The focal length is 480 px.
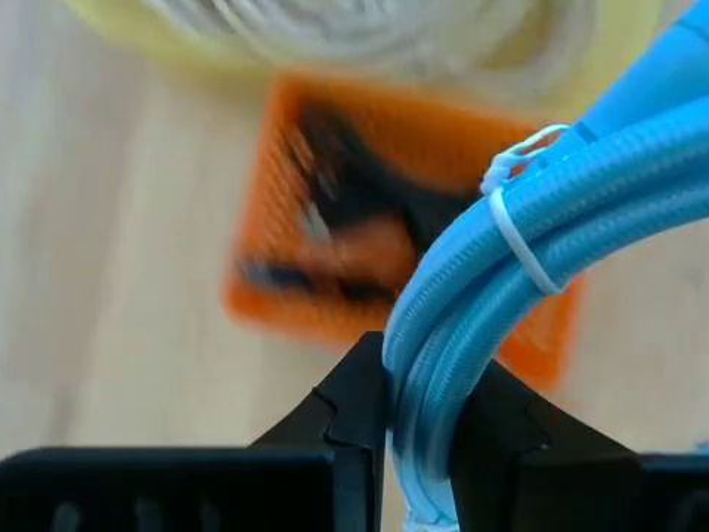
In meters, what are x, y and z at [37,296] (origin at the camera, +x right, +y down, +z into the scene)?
(-0.180, 0.017, 0.272)

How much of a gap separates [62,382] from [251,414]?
10.9 cm

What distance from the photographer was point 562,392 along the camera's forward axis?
0.863 ft

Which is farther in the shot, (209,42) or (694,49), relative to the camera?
(209,42)

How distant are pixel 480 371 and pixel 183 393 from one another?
0.754 ft

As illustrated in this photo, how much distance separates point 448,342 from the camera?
7.8 cm

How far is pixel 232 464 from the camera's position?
0.04 m

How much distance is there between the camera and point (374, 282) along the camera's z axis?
0.23m

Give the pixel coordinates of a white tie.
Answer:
[505, 220]

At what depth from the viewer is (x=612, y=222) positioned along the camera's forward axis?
66 millimetres

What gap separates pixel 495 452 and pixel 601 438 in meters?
0.01

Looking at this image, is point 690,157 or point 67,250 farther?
point 67,250

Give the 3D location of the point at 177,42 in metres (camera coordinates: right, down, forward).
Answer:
(-0.079, -0.101, 0.216)

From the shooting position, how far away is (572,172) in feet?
0.21

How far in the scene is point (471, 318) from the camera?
0.07m

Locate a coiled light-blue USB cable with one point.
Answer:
(596, 176)

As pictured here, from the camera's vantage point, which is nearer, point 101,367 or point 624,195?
point 624,195

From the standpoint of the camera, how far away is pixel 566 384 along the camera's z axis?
0.863 feet

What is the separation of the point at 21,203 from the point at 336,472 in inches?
12.08

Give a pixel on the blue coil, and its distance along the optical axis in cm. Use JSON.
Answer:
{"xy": [420, 387], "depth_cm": 8.1}
